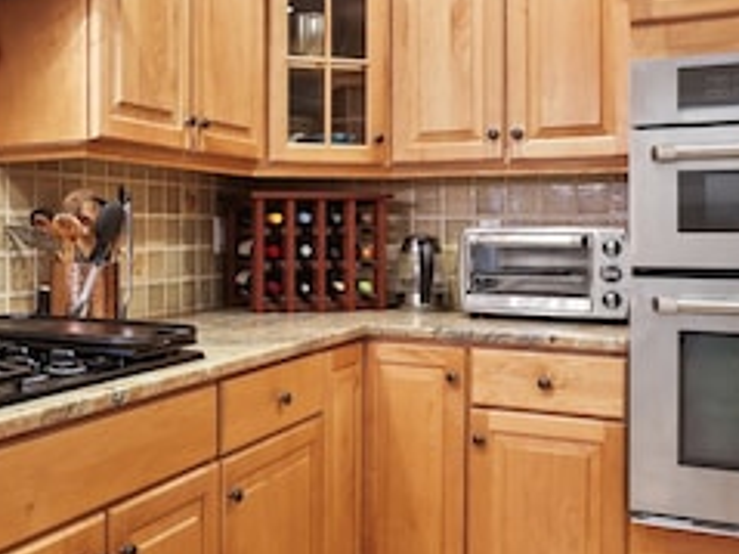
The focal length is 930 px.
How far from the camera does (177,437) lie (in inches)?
68.4

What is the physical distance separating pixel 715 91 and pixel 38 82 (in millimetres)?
1614

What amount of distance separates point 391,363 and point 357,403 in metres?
0.15

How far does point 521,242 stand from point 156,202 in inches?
42.0

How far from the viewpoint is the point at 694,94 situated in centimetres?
243

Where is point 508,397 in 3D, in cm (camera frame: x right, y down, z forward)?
(34, 31, 259)

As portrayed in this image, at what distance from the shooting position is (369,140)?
296 cm

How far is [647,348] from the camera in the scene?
2460mm

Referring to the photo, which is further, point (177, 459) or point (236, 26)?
point (236, 26)

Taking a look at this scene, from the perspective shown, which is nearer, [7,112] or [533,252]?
[7,112]

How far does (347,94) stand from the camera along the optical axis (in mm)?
2958

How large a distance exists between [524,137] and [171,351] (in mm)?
1435

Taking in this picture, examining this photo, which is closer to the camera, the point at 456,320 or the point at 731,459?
the point at 731,459

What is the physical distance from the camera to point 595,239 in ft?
8.78

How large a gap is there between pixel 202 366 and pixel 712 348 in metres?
1.28

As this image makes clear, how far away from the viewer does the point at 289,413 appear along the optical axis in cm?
221

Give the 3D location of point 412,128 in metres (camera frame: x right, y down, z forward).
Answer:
(0.12, -0.46, 2.96)

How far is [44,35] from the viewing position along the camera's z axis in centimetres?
205

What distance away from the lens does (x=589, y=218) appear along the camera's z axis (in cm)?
308

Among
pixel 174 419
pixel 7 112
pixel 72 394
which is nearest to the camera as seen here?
pixel 72 394

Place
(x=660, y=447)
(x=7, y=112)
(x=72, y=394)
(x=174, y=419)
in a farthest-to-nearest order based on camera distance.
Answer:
(x=660, y=447)
(x=7, y=112)
(x=174, y=419)
(x=72, y=394)

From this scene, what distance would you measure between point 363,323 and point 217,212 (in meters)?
0.75

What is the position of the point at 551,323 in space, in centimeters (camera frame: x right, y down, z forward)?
(48, 12, 275)
